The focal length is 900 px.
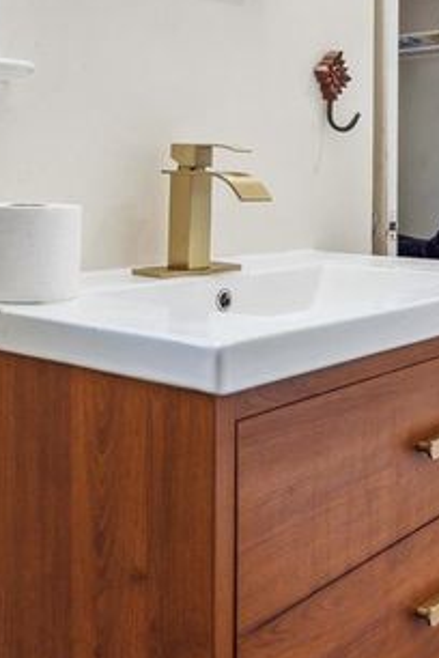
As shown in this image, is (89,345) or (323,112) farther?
(323,112)

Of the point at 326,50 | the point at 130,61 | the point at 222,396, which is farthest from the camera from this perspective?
the point at 326,50

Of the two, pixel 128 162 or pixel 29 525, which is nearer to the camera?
pixel 29 525

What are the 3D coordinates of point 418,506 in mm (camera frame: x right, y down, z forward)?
(201, 179, 890)

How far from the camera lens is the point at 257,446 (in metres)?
0.69

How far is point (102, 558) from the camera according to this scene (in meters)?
0.76

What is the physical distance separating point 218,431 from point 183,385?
4 cm

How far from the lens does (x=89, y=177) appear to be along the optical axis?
45.8 inches

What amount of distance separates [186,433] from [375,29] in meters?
1.26

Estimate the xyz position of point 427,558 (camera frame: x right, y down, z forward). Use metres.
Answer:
(0.21, 0.24, 0.91)

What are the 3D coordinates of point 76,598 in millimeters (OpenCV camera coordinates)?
(-124, 237, 789)

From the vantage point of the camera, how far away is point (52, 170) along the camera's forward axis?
112cm

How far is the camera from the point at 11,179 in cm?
107

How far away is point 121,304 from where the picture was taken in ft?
2.97

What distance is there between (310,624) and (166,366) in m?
0.27

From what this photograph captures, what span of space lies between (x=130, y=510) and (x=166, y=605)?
0.26 ft

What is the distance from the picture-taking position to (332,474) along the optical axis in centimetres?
77

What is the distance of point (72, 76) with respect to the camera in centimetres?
113

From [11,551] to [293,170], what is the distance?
2.80 feet

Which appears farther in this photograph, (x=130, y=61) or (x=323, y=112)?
(x=323, y=112)

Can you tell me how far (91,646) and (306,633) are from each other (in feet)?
0.61

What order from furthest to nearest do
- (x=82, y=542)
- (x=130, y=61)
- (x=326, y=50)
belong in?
(x=326, y=50)
(x=130, y=61)
(x=82, y=542)

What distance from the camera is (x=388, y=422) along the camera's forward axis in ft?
2.75
